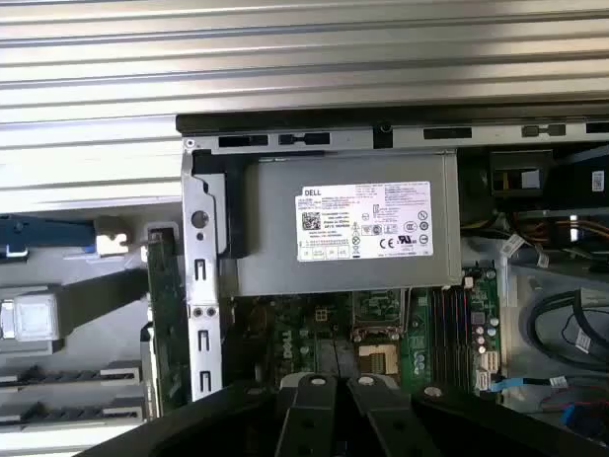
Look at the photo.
Please report the distance between the lens and pixel (107, 185). No need to be exact.
Answer:
0.38 m
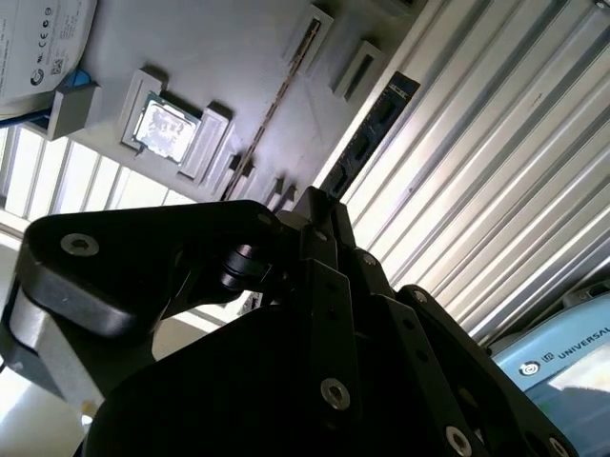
Please report the distance between the lens and pixel (233, 216). No need to be exact.
Answer:
0.10 m
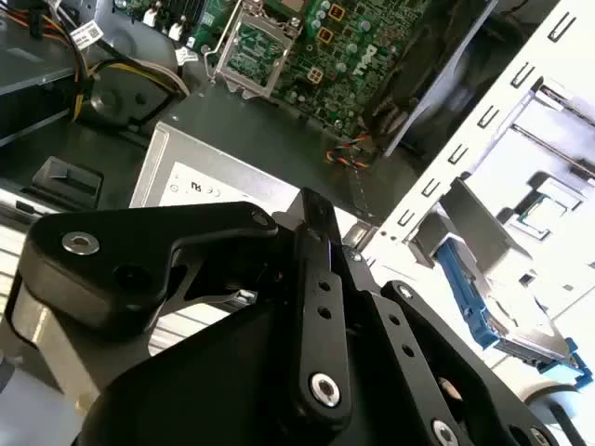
Please report the distance between the lens and pixel (545, 64). No need to be exact.
Answer:
0.17 m
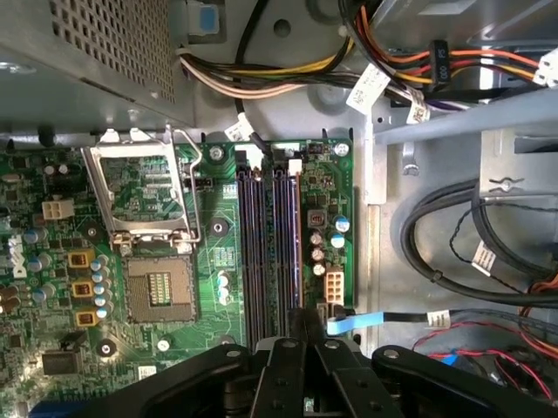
Please report the distance between the lens and pixel (107, 264). No need to be exact.
Answer:
0.21 m
